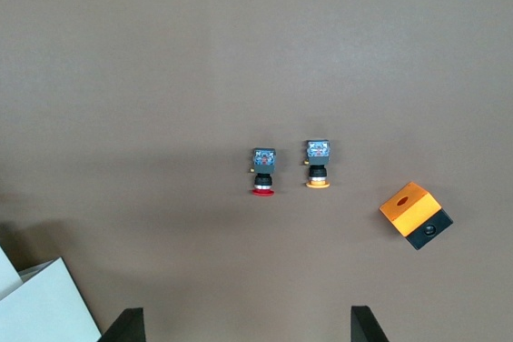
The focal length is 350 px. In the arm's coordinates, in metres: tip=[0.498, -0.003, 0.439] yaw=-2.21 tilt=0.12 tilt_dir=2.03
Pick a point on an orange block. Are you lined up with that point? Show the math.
Orange block: pixel (412, 206)
Spot straight below the gripper: (276, 164)
Offset right in the picture ≈ 0.210 m
Offset up in the picture ≈ -0.060 m
Picture right, in the arm's axes = (cos(yaw), sin(yaw)) = (cos(-2.21), sin(-2.21)) = (-0.597, -0.803)
Picture up, in the arm's axes = (-sin(yaw), cos(yaw)) = (0.803, -0.597)
Move = offset right · picture right + offset up · picture up = 0.210 · (-0.597, -0.803) + (-0.060) · (0.803, -0.597) = (-0.174, -0.133) m
New position = tip + move = (0.498, -0.003) + (-0.174, -0.133) = (0.324, -0.136) m
Length of the move = √((-0.174)² + (-0.133)²) = 0.219 m
Lined up (within 0.02 m)? 0.219 ≥ 0.02, so no
